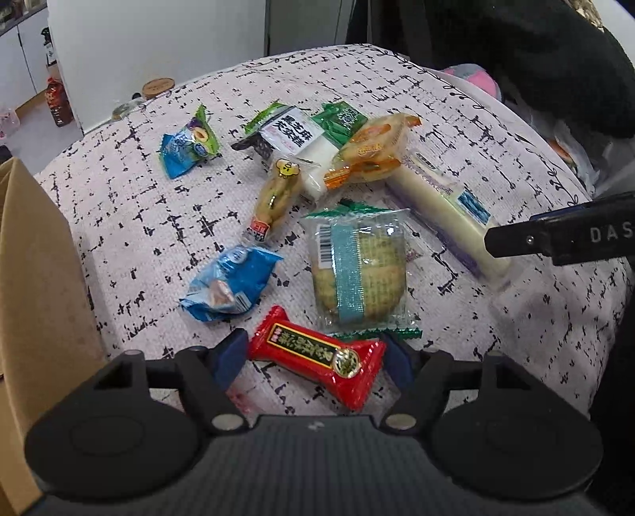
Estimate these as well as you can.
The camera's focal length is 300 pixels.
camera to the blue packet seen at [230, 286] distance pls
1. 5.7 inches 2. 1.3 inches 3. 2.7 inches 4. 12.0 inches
1. 5.7 inches
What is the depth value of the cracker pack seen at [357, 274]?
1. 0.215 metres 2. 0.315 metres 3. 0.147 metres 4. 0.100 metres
3. 0.147 metres
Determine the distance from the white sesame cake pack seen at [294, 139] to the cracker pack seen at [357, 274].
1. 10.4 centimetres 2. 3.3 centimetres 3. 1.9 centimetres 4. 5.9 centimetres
1. 10.4 centimetres
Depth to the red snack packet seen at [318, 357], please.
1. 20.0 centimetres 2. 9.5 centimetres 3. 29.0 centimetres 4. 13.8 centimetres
4. 13.8 centimetres
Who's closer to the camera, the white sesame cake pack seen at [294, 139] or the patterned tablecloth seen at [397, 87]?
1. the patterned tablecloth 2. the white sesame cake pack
2. the white sesame cake pack
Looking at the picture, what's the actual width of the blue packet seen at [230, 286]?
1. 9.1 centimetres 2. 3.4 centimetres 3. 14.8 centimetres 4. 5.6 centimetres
2. 3.4 centimetres
